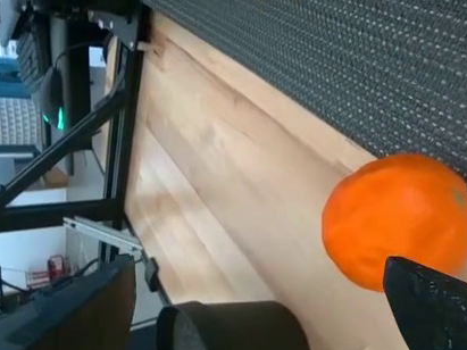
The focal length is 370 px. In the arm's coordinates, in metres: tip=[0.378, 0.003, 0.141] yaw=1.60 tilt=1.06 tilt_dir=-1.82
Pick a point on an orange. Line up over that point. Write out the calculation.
Orange: pixel (399, 222)
Where the gripper would land: (458, 235)
Offset right in the picture ≈ -0.016 m
Offset up in the picture ≈ 0.005 m
Picture right, in the arm's axes = (cos(yaw), sin(yaw)) = (cos(1.60), sin(1.60)) = (-0.029, 1.000)
Picture up, in the arm's axes = (-sin(yaw), cos(yaw)) = (-1.000, -0.029)
Move = offset right × picture right + offset up × picture up = -0.016 × (-0.029, 1.000) + 0.005 × (-1.000, -0.029) = (-0.005, -0.016) m
New position = tip + move = (0.378, 0.003) + (-0.005, -0.016) = (0.373, -0.013) m
Length of the move = √((-0.005)² + (-0.016)²) = 0.017 m
Lined up to begin with (within 0.02 m)? 0.017 < 0.02, so yes
